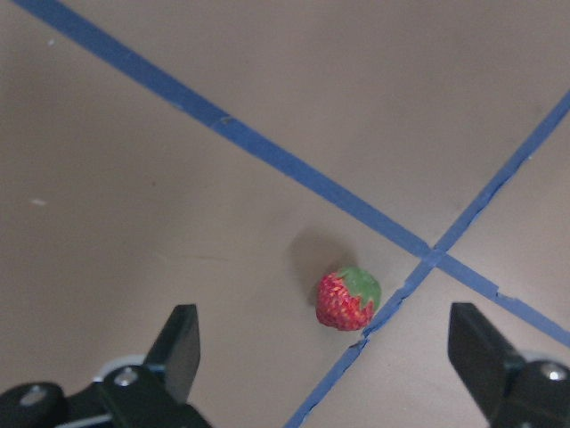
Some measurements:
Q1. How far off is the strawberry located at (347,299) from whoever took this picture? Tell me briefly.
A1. Looks like 20.6 cm.

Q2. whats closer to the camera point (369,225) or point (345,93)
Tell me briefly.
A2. The closer one is point (345,93).

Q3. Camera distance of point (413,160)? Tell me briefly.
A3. Roughly 21.1 cm.

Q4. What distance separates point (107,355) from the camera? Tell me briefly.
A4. Estimated at 22.1 cm.

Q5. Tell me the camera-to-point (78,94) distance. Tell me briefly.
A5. Point (78,94) sits about 17.1 cm away.

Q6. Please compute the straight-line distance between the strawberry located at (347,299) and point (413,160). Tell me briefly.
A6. It's about 7.7 cm.

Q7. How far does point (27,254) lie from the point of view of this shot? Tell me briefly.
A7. About 19.2 cm.

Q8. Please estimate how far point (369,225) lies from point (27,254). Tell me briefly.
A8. Straight line: 16.6 cm.

